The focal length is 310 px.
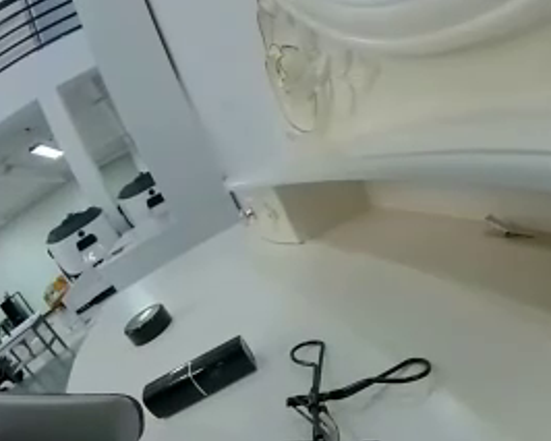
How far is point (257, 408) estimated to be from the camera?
149mm

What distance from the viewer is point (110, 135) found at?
3813mm

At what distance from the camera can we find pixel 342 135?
0.37m

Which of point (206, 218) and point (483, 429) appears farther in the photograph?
point (206, 218)

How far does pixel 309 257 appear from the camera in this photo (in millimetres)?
309

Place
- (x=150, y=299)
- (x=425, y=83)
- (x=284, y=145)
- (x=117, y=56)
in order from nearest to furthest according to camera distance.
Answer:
1. (x=425, y=83)
2. (x=150, y=299)
3. (x=284, y=145)
4. (x=117, y=56)

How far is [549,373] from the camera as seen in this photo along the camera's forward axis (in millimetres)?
85

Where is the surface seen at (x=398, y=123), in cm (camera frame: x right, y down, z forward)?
(10.9, -9.3, 27.4)

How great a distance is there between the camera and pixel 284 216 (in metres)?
0.35

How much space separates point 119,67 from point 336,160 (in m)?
1.26

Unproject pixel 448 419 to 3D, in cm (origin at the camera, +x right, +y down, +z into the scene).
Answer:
(6.6, 7.7, 9.3)

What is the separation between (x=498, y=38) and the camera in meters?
0.15

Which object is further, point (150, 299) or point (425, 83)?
point (150, 299)

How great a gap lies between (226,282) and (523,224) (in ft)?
0.96

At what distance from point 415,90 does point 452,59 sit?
0.160 ft

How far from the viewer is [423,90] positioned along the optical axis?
0.766 ft

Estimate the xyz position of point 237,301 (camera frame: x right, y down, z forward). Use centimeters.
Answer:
(-3.7, 7.4, 28.9)

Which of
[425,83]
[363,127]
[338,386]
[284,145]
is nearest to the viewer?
[338,386]

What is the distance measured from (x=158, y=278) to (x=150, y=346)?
24.1 centimetres

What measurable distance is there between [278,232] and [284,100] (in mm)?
194

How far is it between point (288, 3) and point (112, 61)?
3.547 feet

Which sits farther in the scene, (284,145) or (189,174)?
(189,174)

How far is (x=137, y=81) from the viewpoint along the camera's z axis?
1174 millimetres
